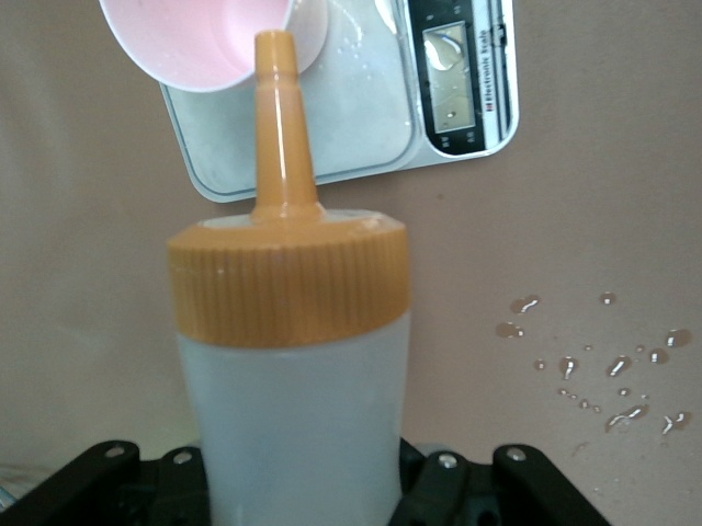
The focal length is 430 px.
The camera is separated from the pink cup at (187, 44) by 7 inches.
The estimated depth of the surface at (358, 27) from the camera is 9 inches.
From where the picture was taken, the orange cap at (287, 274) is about 3 inches away.
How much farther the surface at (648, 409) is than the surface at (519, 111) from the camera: 2 inches.
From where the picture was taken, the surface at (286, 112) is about 9 inches away.
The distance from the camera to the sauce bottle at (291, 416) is 3 inches.
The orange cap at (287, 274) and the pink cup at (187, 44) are 6 inches apart.
